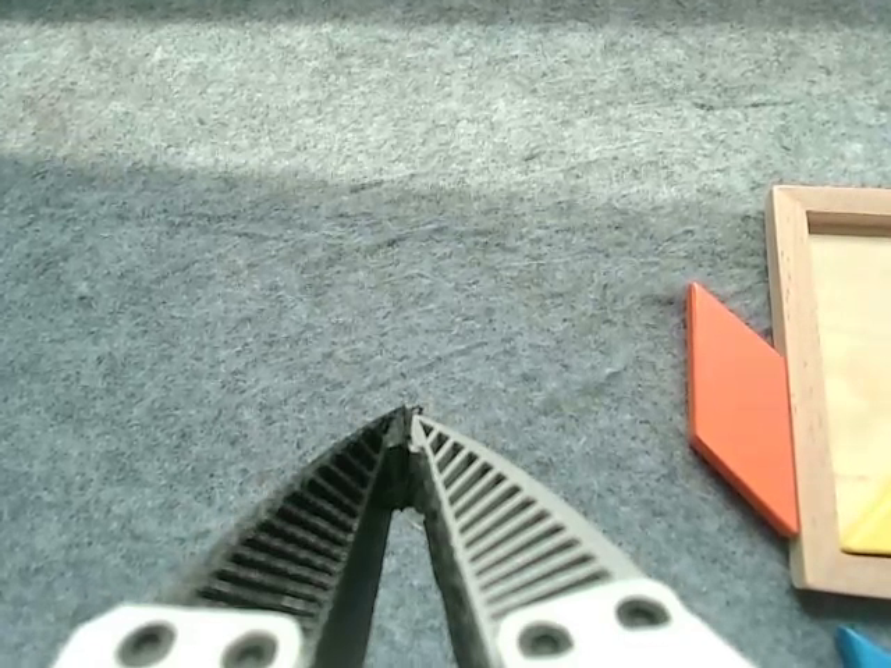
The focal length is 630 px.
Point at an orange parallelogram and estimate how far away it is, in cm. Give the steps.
Position in the image: (738, 404)
Edges: (688, 414), (788, 406)
Size in pixels = √((788 - 688)² + (414 - 406)²) = 100 px
True size ≈ 2.6 cm
Distance from the camera = focal length · true size / size in pixels = 630 · 2.6 / 100 = 16.4 cm
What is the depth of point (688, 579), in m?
0.166
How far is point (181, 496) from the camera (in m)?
0.188
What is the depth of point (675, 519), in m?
0.172
